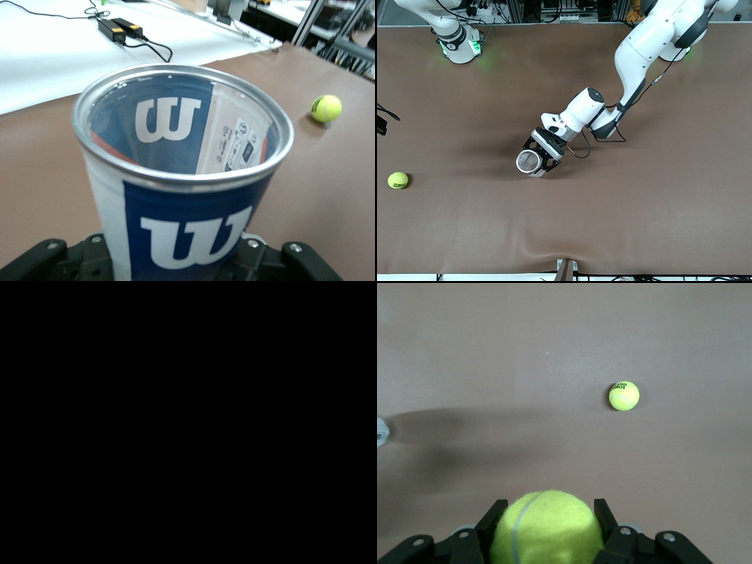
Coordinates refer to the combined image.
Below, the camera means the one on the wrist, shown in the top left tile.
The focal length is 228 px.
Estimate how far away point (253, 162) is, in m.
0.104
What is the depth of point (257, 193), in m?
0.072
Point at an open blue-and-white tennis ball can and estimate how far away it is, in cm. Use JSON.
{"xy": [182, 176], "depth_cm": 6.1}
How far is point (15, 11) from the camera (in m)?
0.708
